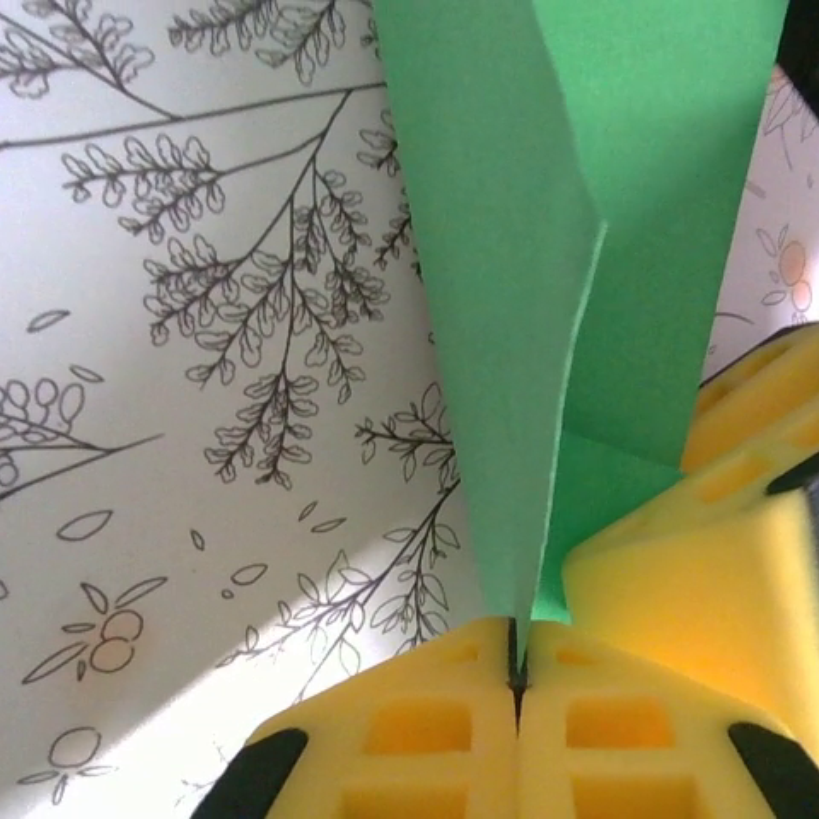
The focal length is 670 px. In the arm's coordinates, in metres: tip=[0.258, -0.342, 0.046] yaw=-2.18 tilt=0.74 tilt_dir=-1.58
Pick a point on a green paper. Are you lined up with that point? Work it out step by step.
Green paper: at (516, 256)
Spot straight below the gripper: (411, 595)
Offset right in the image ≈ 0.000 m
Offset up in the image ≈ 0.055 m
Image right, in the arm's axes = (cos(yaw), sin(yaw)) = (cos(-2.18), sin(-2.18)) = (-0.572, -0.820)
Image up, in the arm's axes = (-sin(yaw), cos(yaw)) = (0.820, -0.572)
Move = offset right * image right + offset up * image up = 0.000 * (-0.572, -0.820) + 0.055 * (0.820, -0.572) = (0.045, -0.031) m
Goal = tip + move = (0.258, -0.342) + (0.045, -0.031) = (0.303, -0.373) m
Length of the move = sqrt(0.045^2 + (-0.031)^2) = 0.055 m
Lined up (within 0.02 m)? 0.055 >= 0.02, so no
